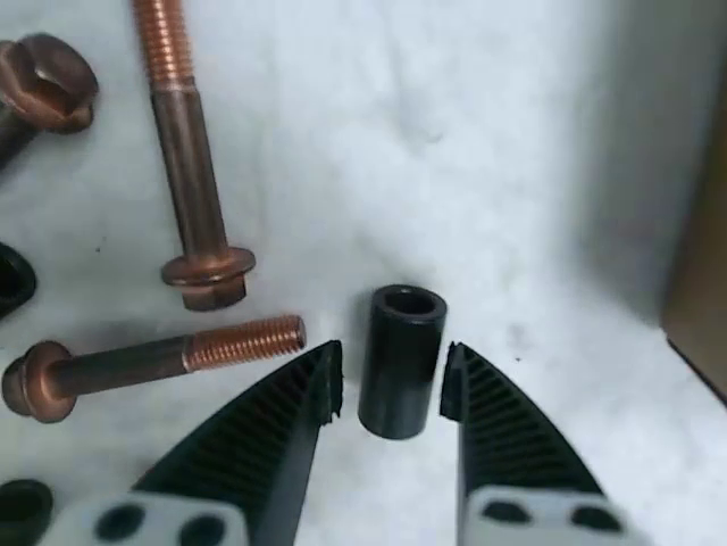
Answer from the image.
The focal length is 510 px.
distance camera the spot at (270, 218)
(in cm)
Roughly 12.2cm
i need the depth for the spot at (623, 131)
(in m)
Roughly 0.112m
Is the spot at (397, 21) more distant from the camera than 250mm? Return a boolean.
False
